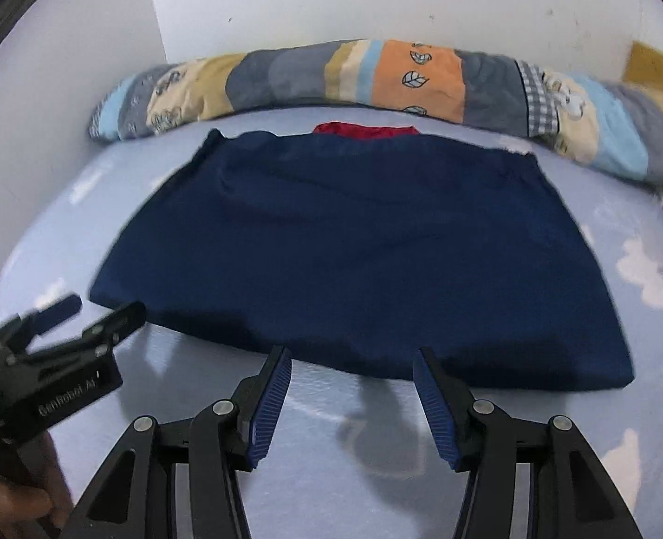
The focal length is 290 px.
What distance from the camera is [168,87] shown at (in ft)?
1.733

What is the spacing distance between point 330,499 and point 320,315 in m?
0.128

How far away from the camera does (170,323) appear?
0.219 m

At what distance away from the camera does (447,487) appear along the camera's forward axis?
0.431ft

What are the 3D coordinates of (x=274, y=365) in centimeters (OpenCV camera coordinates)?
(-2.1, 3.5, 9.9)

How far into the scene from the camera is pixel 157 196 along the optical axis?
33.2 centimetres

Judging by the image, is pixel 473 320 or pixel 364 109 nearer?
pixel 473 320

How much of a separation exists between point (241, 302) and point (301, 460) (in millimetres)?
125

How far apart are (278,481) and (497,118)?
22.53 inches

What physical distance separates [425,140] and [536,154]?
23.8 centimetres

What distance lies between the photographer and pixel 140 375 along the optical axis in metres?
0.201

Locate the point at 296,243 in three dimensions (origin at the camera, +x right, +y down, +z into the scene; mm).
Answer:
(-30, -22, 244)

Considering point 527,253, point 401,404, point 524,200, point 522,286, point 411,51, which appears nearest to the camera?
point 401,404

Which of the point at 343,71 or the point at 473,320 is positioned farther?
the point at 343,71

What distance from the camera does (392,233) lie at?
0.775 ft

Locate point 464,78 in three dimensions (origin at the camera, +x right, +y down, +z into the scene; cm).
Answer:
(22.8, -34.1, 38.4)

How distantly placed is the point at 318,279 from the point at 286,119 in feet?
1.372

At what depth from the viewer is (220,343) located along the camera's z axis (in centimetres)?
20.9

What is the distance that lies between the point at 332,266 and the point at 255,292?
0.211ft

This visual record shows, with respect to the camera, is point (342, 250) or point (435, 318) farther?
point (342, 250)

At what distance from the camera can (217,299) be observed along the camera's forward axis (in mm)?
221

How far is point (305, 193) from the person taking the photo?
11.43 inches

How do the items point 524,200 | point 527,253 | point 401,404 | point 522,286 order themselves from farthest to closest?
1. point 524,200
2. point 527,253
3. point 522,286
4. point 401,404
